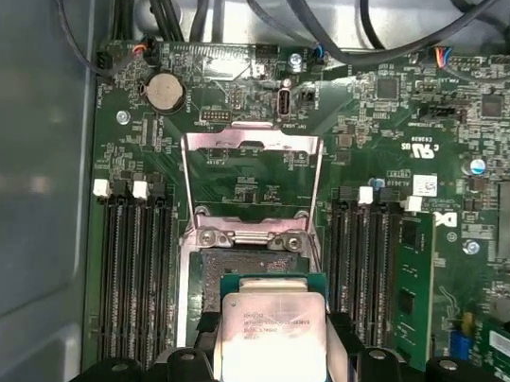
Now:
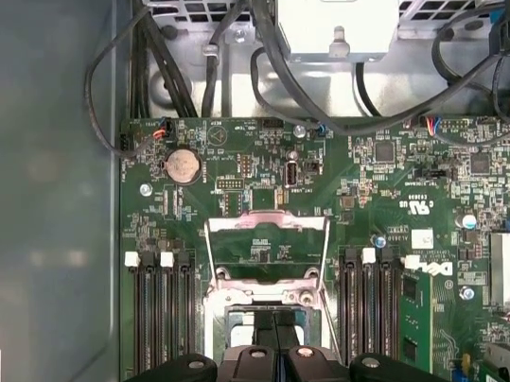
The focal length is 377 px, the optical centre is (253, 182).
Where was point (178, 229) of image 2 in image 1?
[156, 162]
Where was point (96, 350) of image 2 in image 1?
[55, 284]
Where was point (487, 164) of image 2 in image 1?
[500, 107]
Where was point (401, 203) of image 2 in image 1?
[403, 145]
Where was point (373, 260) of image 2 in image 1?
[370, 201]
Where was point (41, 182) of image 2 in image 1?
out of view
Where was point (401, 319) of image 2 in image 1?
[398, 268]
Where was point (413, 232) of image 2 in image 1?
[416, 177]
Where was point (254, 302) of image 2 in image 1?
[235, 244]
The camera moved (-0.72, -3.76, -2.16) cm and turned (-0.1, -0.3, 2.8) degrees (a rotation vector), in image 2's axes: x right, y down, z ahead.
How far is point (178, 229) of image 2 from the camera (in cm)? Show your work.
Same point in image 1: (156, 162)
Lens distortion: small
Corrected for the turn = (156, 162) rotated by (0.1, 0.3, -2.8) degrees = (157, 166)
Shift in y = 166 - 229 = -63 px
Pixels from centre = 166 - 182 = -16 px
Depth = (focal length * move down - pixels from centre * move ahead) / shift = (377 * (-3.76) - (-16) * (-2.16)) / (-63) = (-1417.52 - 34.56) / (-63) = -1452.08 / (-63) = 23.0 cm
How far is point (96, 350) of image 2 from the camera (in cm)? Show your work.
Same point in image 1: (55, 284)
Lens distortion: small
Corrected for the turn = (55, 284) rotated by (0.1, 0.3, -2.8) degrees = (63, 292)
Shift in y = 292 - 350 = -58 px
Pixels from centre = 292 - 182 = 110 px
Depth = (focal length * move down - pixels from centre * move ahead) / shift = (377 * (-3.76) - 110 * (-2.16)) / (-58) = (-1417.52 - (-237.6)) / (-58) = -1179.92 / (-58) = 20.3 cm
